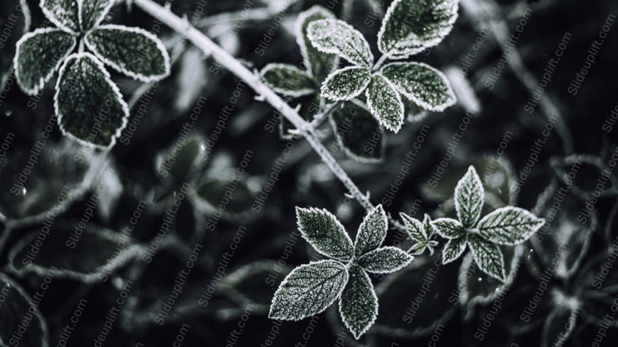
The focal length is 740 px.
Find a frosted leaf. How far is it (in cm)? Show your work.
Location: (82, 248)
Opposite edges: (8, 255), (141, 248)
Span in the image = √((141 − 8)² + (255 − 248)²) = 133 px
Actual span ≈ 6.5 cm
Depth = focal length × actual span / span in the image = 740 × 6.5 / 133 = 36.2 cm
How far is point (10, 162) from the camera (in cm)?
38.1
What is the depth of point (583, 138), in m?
0.467
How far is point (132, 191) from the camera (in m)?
0.425
